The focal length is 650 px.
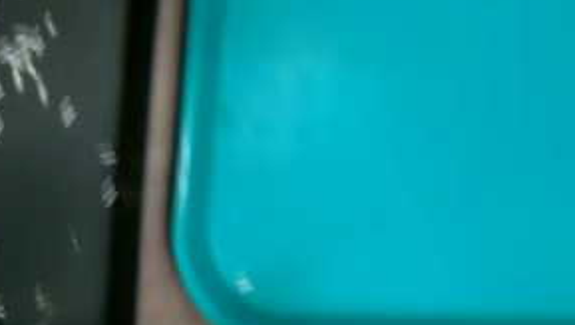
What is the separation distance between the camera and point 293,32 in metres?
0.276

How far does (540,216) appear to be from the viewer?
30.2cm

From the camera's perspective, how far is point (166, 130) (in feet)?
0.858

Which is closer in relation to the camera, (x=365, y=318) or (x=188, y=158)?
(x=188, y=158)

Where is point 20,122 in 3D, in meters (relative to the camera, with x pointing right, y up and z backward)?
(-0.100, 0.015, -0.248)

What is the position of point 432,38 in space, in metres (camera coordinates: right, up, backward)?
(0.067, 0.057, -0.292)

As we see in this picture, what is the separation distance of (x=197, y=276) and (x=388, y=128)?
0.104 metres

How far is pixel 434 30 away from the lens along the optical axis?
0.961 feet

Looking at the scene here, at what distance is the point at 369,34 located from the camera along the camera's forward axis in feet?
0.935

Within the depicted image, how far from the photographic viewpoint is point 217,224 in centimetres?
26.4

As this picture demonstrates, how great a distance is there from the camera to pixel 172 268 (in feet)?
0.856

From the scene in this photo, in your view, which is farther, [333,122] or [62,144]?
[333,122]

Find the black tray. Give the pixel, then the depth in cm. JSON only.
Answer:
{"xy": [134, 60], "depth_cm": 25.9}

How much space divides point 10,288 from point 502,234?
0.208 metres

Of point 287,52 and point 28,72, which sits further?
point 287,52

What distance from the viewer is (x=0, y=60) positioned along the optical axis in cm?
24.7

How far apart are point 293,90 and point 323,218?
55 millimetres
